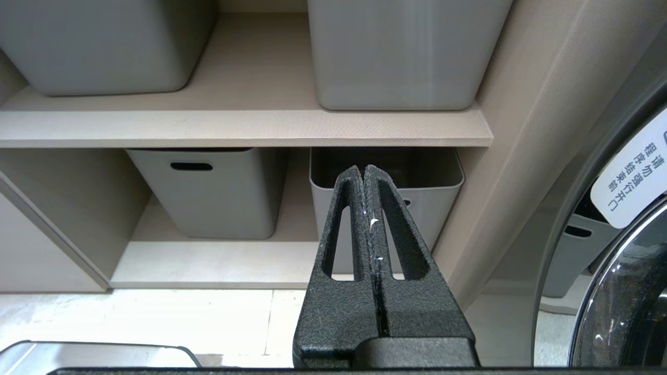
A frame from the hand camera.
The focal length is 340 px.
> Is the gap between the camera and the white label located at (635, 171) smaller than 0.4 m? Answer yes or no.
yes
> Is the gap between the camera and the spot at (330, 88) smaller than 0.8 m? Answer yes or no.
yes
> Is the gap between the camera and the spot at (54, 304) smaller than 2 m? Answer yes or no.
yes
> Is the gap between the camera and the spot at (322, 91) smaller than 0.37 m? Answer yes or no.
no
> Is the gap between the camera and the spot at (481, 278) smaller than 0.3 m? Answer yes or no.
no
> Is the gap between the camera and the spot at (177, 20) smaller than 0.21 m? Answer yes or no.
no
